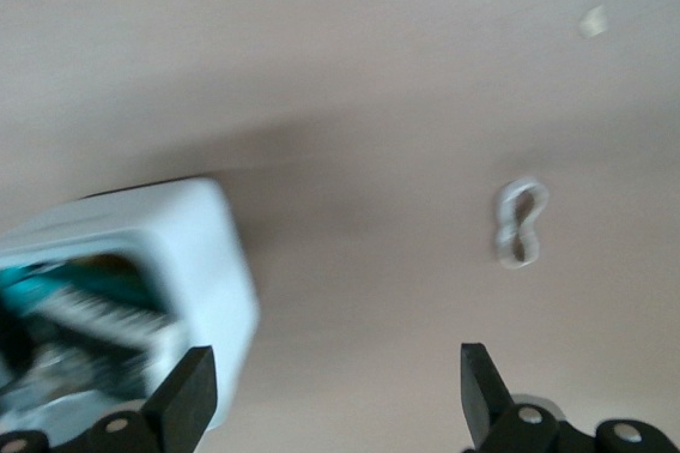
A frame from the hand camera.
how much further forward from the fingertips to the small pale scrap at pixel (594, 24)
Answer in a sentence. Along the gripper's pointing direction, the small pale scrap at pixel (594, 24) lies ahead of the fingertips by 17.9cm.
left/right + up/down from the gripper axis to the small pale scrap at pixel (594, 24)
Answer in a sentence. In gripper coordinates, pointing the fingers straight at the small pale scrap at pixel (594, 24) calls for a shift of 17.1cm right and 15.5cm up.
